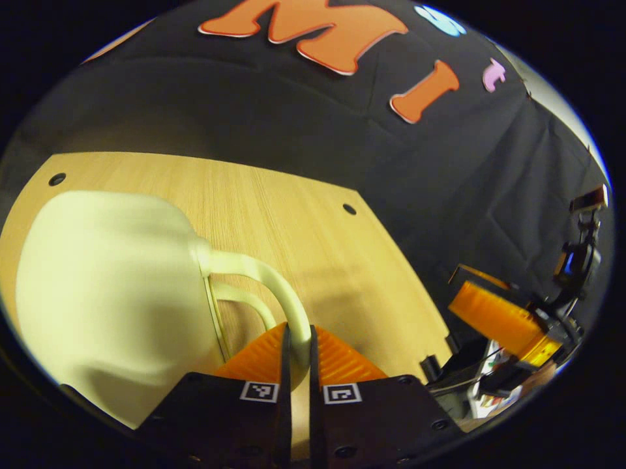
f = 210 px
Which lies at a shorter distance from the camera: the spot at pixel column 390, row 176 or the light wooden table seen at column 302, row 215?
The light wooden table seen at column 302, row 215.
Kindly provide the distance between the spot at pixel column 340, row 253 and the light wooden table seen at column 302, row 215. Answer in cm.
16.1 centimeters.
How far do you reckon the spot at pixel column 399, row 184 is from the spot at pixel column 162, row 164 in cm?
88.7 centimeters.
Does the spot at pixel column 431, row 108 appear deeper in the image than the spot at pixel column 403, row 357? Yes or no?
Yes.
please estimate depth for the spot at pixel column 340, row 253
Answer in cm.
55.1 centimeters.
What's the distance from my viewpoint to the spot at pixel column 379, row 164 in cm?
67.6 centimeters.
